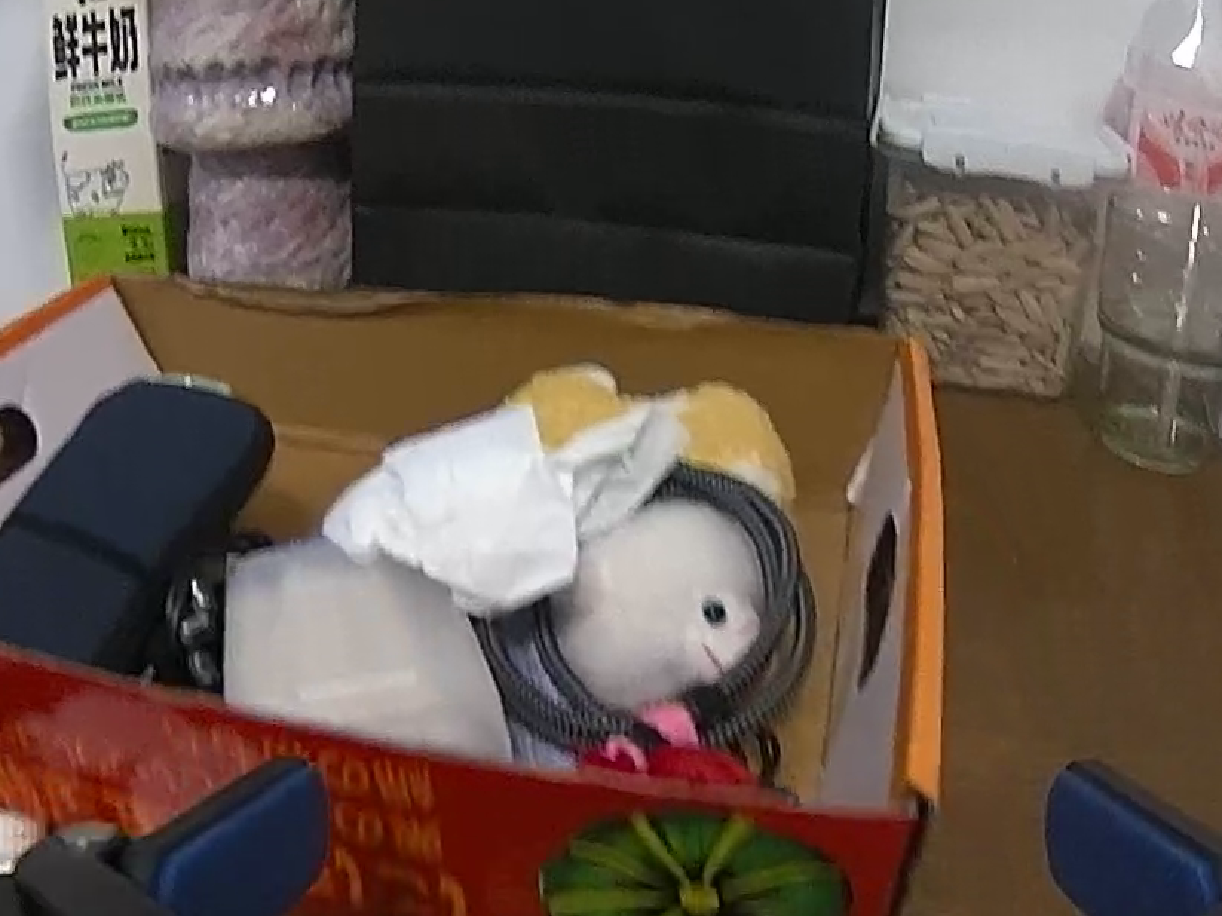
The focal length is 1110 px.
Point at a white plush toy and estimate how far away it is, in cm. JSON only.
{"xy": [659, 610], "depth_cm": 28.6}
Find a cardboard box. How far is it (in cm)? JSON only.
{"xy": [478, 858], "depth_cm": 20.1}
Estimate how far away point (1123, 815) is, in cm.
11.0
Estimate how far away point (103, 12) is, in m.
0.522
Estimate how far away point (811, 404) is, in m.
0.389
